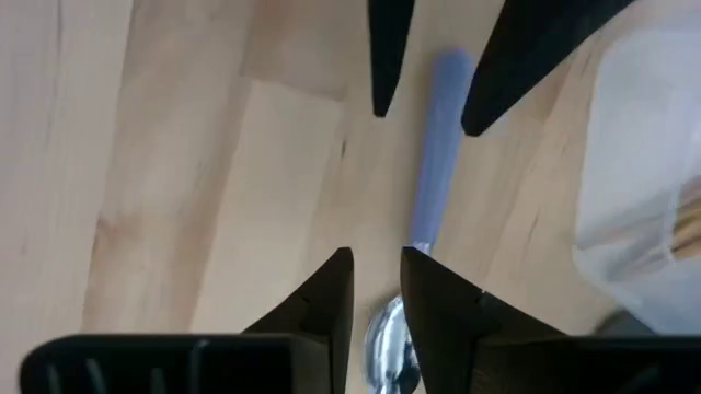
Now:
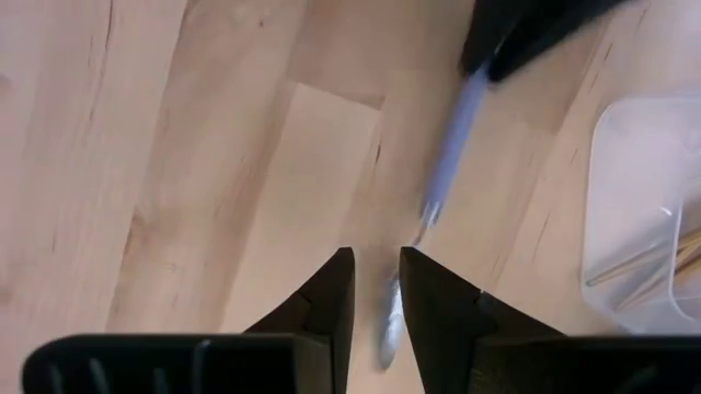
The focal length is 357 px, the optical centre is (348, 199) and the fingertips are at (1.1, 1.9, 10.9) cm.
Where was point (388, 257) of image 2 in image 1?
[364, 252]
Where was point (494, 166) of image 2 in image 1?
[475, 157]
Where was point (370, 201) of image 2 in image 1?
[339, 198]
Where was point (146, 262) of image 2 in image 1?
[114, 264]
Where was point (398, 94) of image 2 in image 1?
[360, 86]
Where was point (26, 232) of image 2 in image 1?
out of view
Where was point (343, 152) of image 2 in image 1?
[306, 148]
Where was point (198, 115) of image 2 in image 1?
[154, 116]
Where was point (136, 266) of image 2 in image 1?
[104, 269]
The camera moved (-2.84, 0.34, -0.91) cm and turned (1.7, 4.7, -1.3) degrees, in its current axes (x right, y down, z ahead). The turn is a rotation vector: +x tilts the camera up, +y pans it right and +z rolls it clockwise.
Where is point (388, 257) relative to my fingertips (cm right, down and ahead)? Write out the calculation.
Same point in image 1: (364, 252)
Lens distortion: small
Without the rotation = (364, 252) rotated by (-1.7, -4.7, 1.3) degrees = (333, 263)
Parallax in x = 333 - 388 = -55 px
Pixels from centre = 333 - 348 = -15 px
Depth = (focal length * move right - pixels from centre * move ahead) / parallax = (357 * (-2.84) - (-15) * (-0.91)) / (-55) = (-1013.88 - 13.65) / (-55) = -1027.53 / (-55) = 18.7 cm
Right of the camera = (x - centre x) * depth / focal length = (388 - 348) * 18.7 / 357 = 2.1 cm
Down from the camera = (y - centre y) * depth / focal length = (257 - 199) * 18.7 / 357 = 3.0 cm
Offset = (right, down, depth) - fingertips = (2.1, 3.0, 18.7) - (1.1, 1.9, 10.9) = (1.0, 1.1, 7.8) cm
Would closing now pinch that exact spot? no
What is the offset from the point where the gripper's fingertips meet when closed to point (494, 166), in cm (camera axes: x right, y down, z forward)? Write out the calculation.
Same point in image 1: (475, 157)
Lens distortion: small
Without the rotation = (475, 157) rotated by (-1.7, -4.7, 1.3) degrees = (443, 171)
Parallax in x = 443 - 494 = -51 px
Pixels from centre = 443 - 348 = 95 px
Depth = (focal length * move right - pixels from centre * move ahead) / parallax = (357 * (-2.84) - 95 * (-0.91)) / (-51) = (-1013.88 - (-86.45)) / (-51) = -927.43 / (-51) = 18.2 cm
Right of the camera = (x - centre x) * depth / focal length = (494 - 348) * 18.2 / 357 = 7.4 cm
Down from the camera = (y - centre y) * depth / focal length = (166 - 199) * 18.2 / 357 = -1.7 cm
Offset = (right, down, depth) - fingertips = (7.4, -1.7, 18.2) - (1.1, 1.9, 10.9) = (6.3, -3.6, 7.3) cm
Would closing now pinch that exact spot? no
